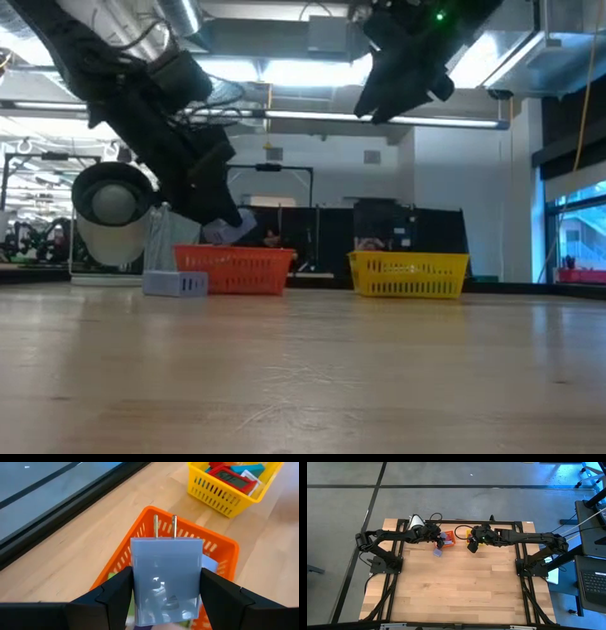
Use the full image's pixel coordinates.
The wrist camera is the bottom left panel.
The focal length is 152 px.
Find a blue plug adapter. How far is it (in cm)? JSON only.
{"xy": [166, 578], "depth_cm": 9.4}
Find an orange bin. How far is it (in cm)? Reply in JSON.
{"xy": [219, 546], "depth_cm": 17.4}
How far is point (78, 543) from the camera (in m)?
0.211
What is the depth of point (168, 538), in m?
0.106
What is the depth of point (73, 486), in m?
1.398
